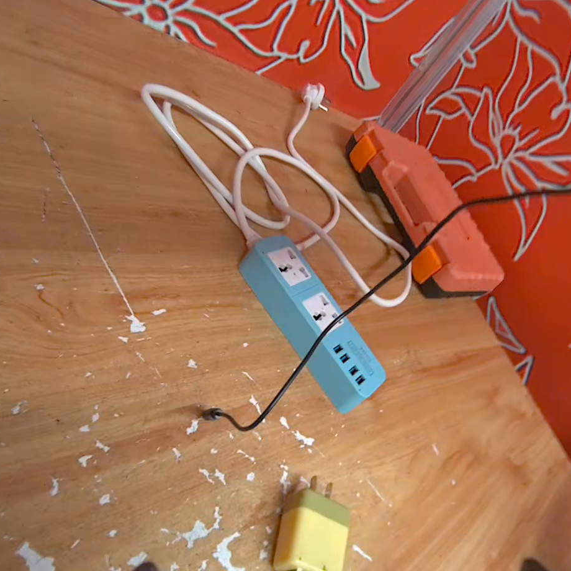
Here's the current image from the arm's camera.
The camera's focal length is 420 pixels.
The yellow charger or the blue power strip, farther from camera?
blue power strip
